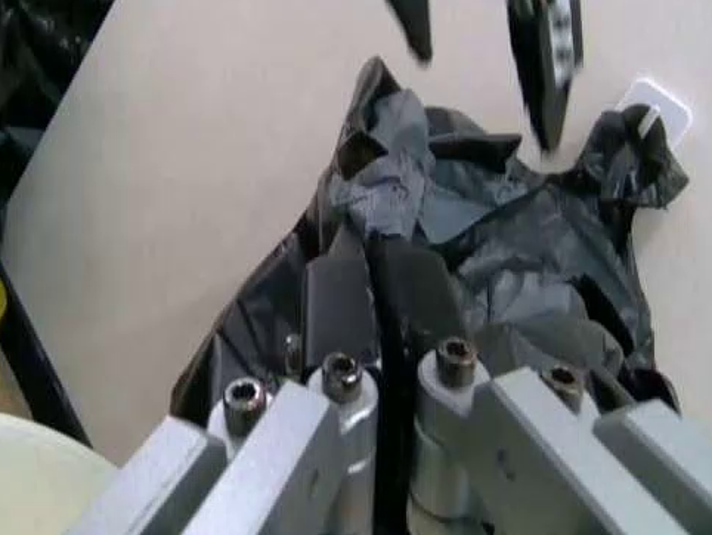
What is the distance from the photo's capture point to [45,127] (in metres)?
0.691

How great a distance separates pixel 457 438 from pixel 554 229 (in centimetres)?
30.7

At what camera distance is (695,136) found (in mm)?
397

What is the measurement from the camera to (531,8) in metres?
0.166

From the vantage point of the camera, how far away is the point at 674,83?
1.329ft

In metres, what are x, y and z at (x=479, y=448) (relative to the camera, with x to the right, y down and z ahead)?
(0.020, 0.022, 0.082)

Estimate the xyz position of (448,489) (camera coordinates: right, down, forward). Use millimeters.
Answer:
(17, 30, 91)

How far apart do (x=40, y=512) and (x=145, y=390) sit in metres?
0.295

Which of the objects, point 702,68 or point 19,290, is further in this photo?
point 19,290

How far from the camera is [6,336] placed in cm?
59.2

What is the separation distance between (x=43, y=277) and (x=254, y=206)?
12.21 inches

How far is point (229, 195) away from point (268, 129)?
0.070 metres

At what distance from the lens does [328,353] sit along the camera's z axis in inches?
3.71

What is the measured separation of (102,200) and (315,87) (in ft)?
0.965

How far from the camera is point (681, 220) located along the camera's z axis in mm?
393

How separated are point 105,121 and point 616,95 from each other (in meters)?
0.573

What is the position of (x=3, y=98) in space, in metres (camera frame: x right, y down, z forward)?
(-0.422, -0.151, 0.528)

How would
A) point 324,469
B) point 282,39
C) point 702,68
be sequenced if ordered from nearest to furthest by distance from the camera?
point 324,469 < point 702,68 < point 282,39

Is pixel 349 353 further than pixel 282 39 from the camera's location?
No

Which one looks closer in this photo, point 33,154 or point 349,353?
point 349,353

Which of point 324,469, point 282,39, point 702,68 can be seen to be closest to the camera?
point 324,469

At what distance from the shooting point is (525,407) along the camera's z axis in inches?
2.90

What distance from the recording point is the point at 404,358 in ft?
0.315
